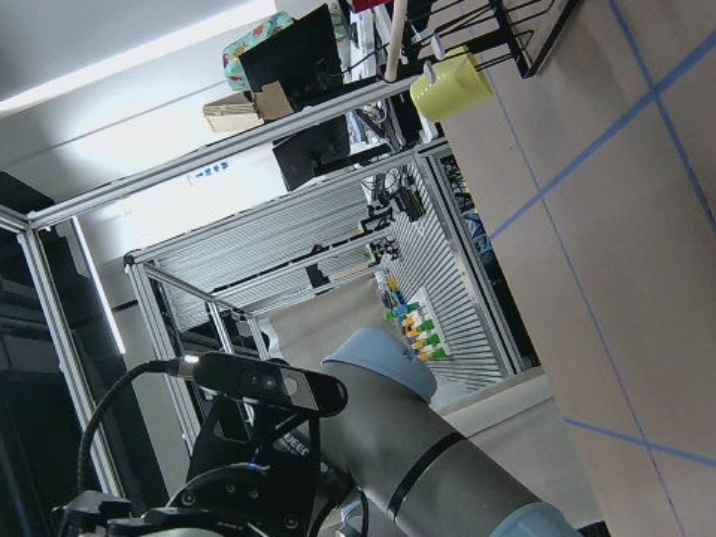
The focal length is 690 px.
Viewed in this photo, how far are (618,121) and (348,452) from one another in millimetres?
491

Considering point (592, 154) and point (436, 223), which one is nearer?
point (592, 154)

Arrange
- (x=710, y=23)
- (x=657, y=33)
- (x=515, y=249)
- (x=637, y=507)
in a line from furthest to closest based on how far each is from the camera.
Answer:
1. (x=515, y=249)
2. (x=637, y=507)
3. (x=657, y=33)
4. (x=710, y=23)

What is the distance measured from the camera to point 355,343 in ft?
1.766

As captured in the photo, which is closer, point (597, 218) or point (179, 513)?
point (179, 513)

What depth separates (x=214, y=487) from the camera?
0.360 m

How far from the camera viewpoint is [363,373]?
0.507 meters

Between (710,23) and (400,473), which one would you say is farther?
(710,23)

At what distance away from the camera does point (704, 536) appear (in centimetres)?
94.9

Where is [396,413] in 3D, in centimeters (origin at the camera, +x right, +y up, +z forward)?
(2.7, -10.3, 48.4)

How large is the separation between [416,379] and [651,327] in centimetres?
48.1

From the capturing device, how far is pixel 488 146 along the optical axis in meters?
1.232

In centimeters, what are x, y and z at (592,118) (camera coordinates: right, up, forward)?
(26.9, 17.2, 81.5)

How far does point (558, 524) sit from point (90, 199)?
132.9 centimetres

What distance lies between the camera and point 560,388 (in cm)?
136.4

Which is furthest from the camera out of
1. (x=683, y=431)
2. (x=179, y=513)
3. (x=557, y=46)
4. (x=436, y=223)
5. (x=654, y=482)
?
(x=436, y=223)

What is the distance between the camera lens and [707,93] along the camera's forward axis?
23.46 inches

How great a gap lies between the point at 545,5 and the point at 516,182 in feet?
1.230

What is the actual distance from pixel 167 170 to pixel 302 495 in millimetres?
1253

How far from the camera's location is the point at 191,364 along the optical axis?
1.267 ft

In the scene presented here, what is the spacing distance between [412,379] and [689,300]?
1.311 feet

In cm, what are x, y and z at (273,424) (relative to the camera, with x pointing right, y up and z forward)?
(-4.9, -9.0, 39.1)

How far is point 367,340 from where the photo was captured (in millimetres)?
535
